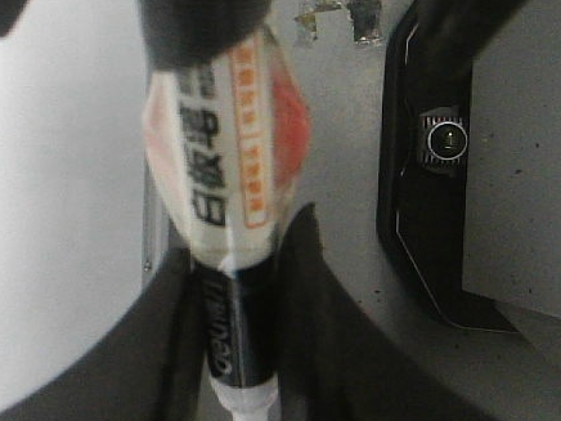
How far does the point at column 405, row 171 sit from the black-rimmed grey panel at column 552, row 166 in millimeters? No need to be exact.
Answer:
284 mm
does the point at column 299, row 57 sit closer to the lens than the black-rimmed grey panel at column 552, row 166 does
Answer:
no
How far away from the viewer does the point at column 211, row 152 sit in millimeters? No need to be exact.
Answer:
104 mm
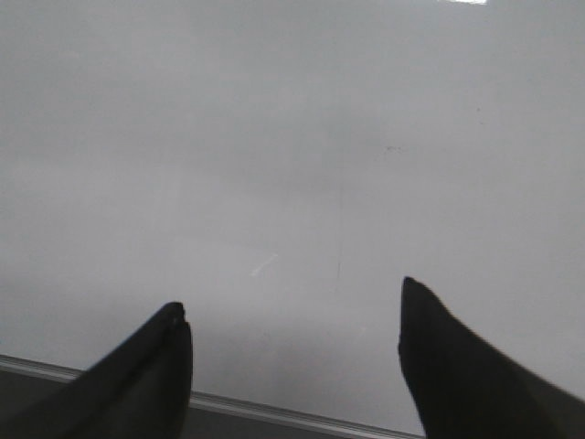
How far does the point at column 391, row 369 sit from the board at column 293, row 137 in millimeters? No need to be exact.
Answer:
204 mm
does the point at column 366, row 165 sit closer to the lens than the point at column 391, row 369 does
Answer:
yes
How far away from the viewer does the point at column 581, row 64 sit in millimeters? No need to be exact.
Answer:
256 mm
